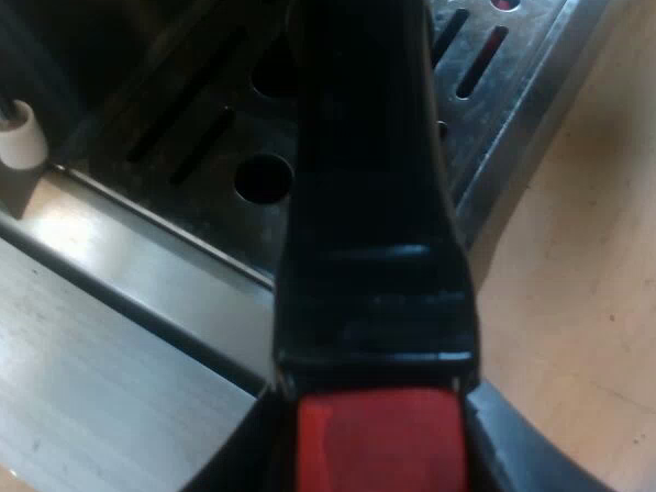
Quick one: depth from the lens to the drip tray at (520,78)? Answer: 0.233 m
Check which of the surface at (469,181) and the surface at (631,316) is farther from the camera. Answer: The surface at (631,316)
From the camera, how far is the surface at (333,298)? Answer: 0.085 m
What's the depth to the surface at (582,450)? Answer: 0.233 m
